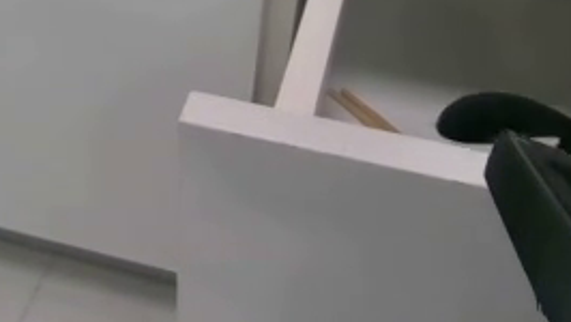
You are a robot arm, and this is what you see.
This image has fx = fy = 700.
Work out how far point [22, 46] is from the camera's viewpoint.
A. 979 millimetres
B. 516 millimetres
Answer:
B. 516 millimetres
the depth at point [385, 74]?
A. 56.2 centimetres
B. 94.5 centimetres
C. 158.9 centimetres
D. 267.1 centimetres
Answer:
A. 56.2 centimetres
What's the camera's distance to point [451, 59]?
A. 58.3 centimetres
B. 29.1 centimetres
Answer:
A. 58.3 centimetres
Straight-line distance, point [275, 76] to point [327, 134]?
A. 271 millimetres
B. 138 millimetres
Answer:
A. 271 millimetres
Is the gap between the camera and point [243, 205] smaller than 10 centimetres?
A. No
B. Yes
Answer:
A. No
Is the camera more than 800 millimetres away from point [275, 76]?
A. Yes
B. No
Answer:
B. No
